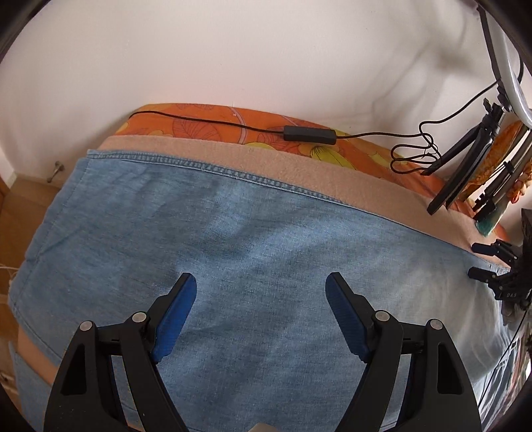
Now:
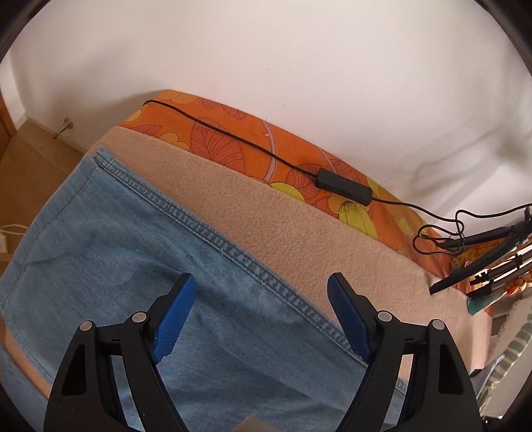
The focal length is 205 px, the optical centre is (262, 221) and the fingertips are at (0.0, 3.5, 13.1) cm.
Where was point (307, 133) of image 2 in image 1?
[269, 107]
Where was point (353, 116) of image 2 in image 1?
[299, 80]
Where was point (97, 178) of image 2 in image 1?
[94, 165]
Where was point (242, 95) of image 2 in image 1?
[207, 91]
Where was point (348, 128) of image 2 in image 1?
[299, 91]
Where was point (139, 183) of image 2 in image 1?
[132, 154]
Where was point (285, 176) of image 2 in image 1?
[256, 138]
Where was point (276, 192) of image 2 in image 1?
[250, 147]
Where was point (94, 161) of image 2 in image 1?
[88, 158]
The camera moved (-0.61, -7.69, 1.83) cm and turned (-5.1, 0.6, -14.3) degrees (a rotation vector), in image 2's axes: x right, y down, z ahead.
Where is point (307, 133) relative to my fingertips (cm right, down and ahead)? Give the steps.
In image 1: (269, 107)
Lens distortion: too large to triangulate
Estimated depth ≈ 23.8 cm
Right of the camera ≈ 5.8 cm
Down from the camera ≈ -11.1 cm
From the fingertips = (right, down, depth) - fingertips = (5.8, -11.1, 23.8) - (0.0, 3.5, 13.1) = (5.8, -14.6, 10.7) cm
Between the fingers? no
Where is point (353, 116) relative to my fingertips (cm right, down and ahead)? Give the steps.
In image 1: (299, 80)
Lens distortion: too large to triangulate
Estimated depth ≈ 19.3 cm
Right of the camera ≈ 10.3 cm
Down from the camera ≈ -11.8 cm
From the fingertips = (right, down, depth) - fingertips = (10.3, -11.8, 19.3) - (0.0, 3.5, 13.1) = (10.3, -15.3, 6.2) cm
Between the fingers? no
